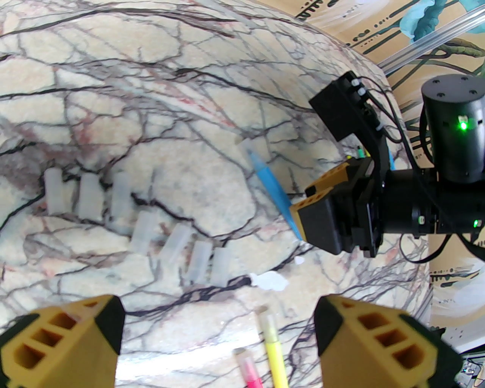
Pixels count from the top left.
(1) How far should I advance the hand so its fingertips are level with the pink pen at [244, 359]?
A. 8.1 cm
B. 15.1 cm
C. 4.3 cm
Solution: C. 4.3 cm
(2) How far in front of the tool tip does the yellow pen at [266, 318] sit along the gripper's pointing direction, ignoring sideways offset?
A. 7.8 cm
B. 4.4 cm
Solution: A. 7.8 cm
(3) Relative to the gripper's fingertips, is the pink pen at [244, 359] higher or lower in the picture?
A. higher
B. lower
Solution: B. lower
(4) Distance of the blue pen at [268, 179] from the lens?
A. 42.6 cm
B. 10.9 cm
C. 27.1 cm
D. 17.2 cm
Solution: C. 27.1 cm
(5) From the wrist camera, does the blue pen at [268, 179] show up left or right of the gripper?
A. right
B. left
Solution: A. right
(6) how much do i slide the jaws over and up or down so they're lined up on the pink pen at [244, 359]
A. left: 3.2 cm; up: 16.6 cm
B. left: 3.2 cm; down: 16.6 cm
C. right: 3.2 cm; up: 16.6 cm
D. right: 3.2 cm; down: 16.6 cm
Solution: D. right: 3.2 cm; down: 16.6 cm
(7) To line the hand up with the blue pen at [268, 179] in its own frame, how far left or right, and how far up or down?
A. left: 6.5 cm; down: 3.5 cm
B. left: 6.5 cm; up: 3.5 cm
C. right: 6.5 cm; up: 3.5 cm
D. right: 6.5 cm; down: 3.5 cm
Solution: D. right: 6.5 cm; down: 3.5 cm
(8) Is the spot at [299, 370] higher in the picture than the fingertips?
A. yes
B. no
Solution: B. no
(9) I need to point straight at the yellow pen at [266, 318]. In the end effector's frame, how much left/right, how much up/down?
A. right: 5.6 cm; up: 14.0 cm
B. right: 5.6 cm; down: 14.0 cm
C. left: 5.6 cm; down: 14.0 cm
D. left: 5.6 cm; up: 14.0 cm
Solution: B. right: 5.6 cm; down: 14.0 cm
